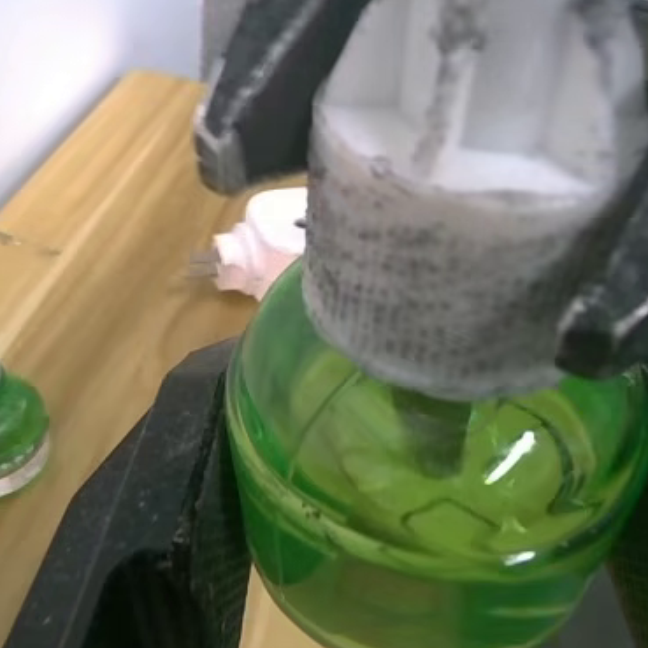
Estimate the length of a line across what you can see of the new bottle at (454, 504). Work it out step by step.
Physical size ≈ 3.9 cm
Edge pixels: (228, 430), (607, 555)
Size in pixels = √((607 − 228)² + (555 − 430)²) = 399 px
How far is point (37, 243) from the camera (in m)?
0.367
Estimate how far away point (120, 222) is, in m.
0.390
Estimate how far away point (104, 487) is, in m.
0.064
